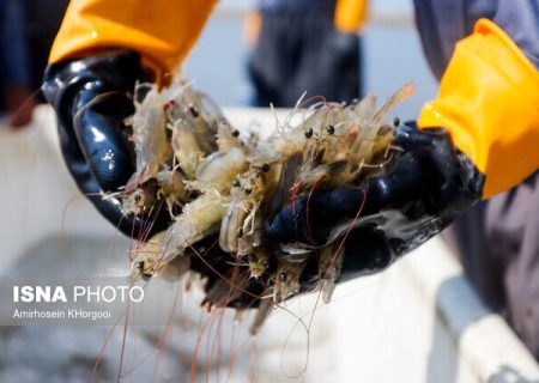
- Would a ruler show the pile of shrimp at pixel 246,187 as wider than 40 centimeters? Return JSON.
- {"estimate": false}
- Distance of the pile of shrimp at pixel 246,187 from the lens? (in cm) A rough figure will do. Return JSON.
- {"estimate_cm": 81}
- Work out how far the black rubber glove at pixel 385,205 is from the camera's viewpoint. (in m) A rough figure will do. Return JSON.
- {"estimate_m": 0.85}
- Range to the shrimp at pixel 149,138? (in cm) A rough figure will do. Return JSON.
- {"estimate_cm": 88}
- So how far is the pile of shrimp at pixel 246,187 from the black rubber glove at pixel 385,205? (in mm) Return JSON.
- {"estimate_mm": 111}
